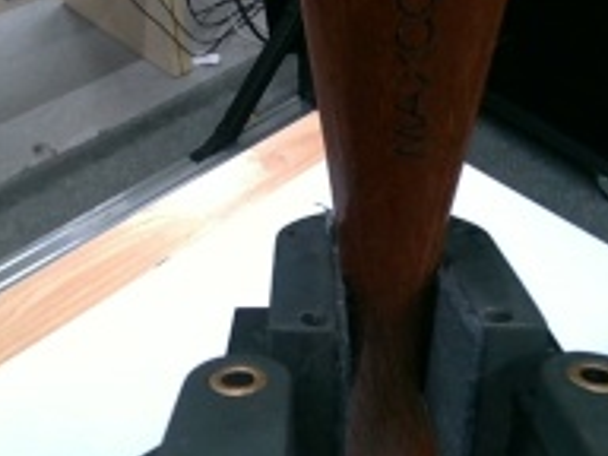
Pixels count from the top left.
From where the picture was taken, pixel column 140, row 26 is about 1.874 metres away.
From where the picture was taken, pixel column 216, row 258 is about 0.535 metres away.
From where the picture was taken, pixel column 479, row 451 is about 0.081 metres away.
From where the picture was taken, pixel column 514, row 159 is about 1.645 metres away.
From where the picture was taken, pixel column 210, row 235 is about 0.552 metres away.
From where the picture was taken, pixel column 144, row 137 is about 1.714 metres away.
